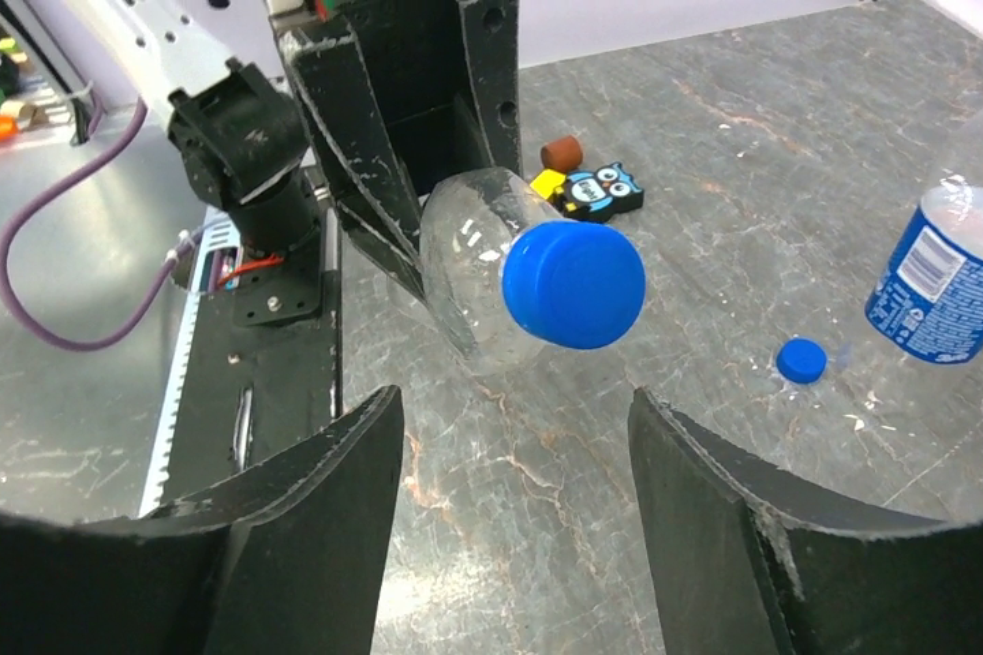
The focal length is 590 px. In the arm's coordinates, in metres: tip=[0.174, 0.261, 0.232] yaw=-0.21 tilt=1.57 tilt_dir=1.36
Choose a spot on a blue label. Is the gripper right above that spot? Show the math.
Blue label: at (945, 299)
Where the gripper would land: (551, 616)
Offset right in the image ≈ 0.204 m
Offset up in the image ≈ 0.113 m
Image right, in the arm's axes = (cos(yaw), sin(yaw)) = (cos(-0.21), sin(-0.21)) = (0.978, -0.208)
Image up, in the arm's axes = (-sin(yaw), cos(yaw)) = (0.208, 0.978)
Move = offset right × image right + offset up × image up = 0.204 × (0.978, -0.208) + 0.113 × (0.208, 0.978) = (0.223, 0.068) m
Target = tip + move = (0.174, 0.261) + (0.223, 0.068) = (0.397, 0.329) m
Distance to move = √(0.223² + 0.068²) = 0.233 m
Lined up (within 0.02 m)? 0.233 ≥ 0.02, so no
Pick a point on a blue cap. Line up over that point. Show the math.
Blue cap: at (571, 272)
Where the gripper would land: (551, 616)
Offset right in the image ≈ 0.015 m
Offset up in the image ≈ 0.011 m
Image right, in the arm's axes = (cos(yaw), sin(yaw)) = (cos(-0.21), sin(-0.21)) = (0.978, -0.208)
Image up, in the arm's axes = (-sin(yaw), cos(yaw)) = (0.208, 0.978)
Move = offset right × image right + offset up × image up = 0.015 × (0.978, -0.208) + 0.011 × (0.208, 0.978) = (0.017, 0.008) m
Target = tip + move = (0.174, 0.261) + (0.017, 0.008) = (0.191, 0.269) m
Distance to move = √(0.017² + 0.008²) = 0.019 m
Lined up before the move (within 0.02 m)? 0.019 < 0.02, so yes
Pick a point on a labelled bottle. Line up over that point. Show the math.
Labelled bottle: at (982, 246)
Where the gripper would land: (551, 616)
Offset right in the image ≈ 0.203 m
Offset up in the image ≈ 0.113 m
Image right, in the arm's axes = (cos(yaw), sin(yaw)) = (cos(-0.21), sin(-0.21)) = (0.978, -0.208)
Image up, in the arm's axes = (-sin(yaw), cos(yaw)) = (0.208, 0.978)
Move = offset right × image right + offset up × image up = 0.203 × (0.978, -0.208) + 0.113 × (0.208, 0.978) = (0.222, 0.068) m
Target = tip + move = (0.174, 0.261) + (0.222, 0.068) = (0.396, 0.329) m
Distance to move = √(0.222² + 0.068²) = 0.232 m
Lined up before the move (within 0.02 m)? 0.232 ≥ 0.02, so no
